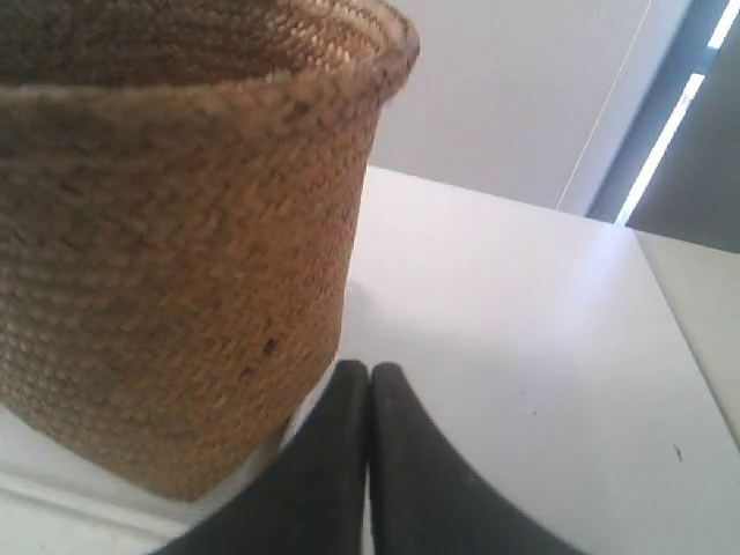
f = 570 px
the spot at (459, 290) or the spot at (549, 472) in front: the spot at (549, 472)
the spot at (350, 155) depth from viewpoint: 23.2cm
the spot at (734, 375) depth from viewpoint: 50.5cm
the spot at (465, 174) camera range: 108.6cm
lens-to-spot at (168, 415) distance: 25.9cm
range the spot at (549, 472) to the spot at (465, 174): 77.3cm
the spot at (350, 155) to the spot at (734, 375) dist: 45.1cm
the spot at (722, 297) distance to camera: 61.3cm
